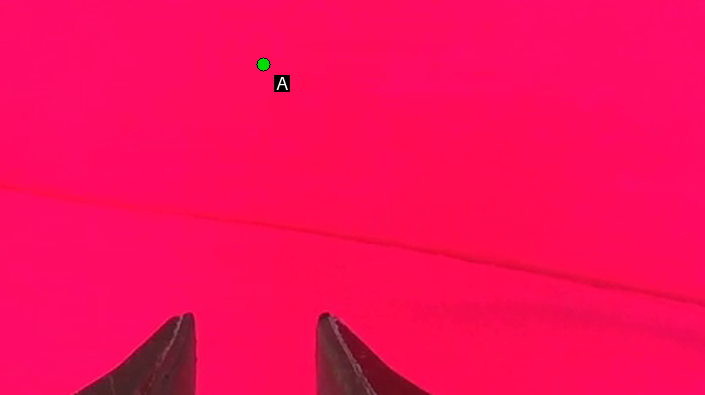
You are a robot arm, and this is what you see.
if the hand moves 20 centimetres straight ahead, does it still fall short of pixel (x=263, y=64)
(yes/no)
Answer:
no
